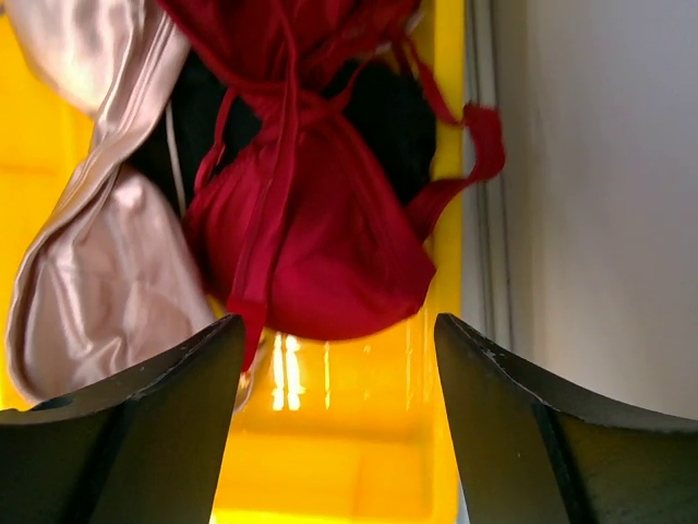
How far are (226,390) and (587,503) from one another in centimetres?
9.6

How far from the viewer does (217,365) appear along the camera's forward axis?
0.117 meters

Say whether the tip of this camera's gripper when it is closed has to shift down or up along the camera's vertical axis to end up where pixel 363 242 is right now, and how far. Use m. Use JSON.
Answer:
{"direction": "up", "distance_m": 0.030}

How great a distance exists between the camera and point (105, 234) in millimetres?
227

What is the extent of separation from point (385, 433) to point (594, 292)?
0.467 feet

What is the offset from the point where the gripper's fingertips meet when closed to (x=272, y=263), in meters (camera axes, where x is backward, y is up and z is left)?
(-0.042, 0.021, 0.031)

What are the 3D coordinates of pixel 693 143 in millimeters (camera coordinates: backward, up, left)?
(-181, 52, -147)

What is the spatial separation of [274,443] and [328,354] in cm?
6.4

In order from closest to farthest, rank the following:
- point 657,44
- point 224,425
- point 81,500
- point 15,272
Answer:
point 81,500 → point 224,425 → point 657,44 → point 15,272

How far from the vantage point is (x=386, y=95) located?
0.632 ft

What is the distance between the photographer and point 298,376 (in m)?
0.261

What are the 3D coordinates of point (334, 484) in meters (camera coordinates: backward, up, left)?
(-0.233, -0.120, 0.008)

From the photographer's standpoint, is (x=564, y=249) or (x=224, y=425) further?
(x=564, y=249)

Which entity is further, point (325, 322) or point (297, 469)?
point (297, 469)

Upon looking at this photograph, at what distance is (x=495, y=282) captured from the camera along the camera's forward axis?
240 mm

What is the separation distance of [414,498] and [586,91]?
8.91 inches

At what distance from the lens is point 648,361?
205 mm

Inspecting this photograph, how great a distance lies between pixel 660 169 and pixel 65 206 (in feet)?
0.949

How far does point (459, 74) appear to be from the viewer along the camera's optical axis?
0.572ft

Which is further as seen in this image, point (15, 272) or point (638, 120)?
point (15, 272)

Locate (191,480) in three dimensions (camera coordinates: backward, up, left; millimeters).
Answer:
(-98, -50, 37)

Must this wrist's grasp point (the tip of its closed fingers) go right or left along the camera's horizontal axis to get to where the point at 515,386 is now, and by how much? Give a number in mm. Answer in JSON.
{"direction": "right", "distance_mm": 37}

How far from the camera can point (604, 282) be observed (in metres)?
0.222

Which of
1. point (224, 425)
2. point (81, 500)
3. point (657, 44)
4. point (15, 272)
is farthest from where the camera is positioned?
point (15, 272)

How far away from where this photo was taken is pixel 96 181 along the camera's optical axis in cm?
21.8

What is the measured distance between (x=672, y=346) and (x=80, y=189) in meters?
0.299

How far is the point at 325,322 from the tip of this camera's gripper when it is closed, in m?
0.052
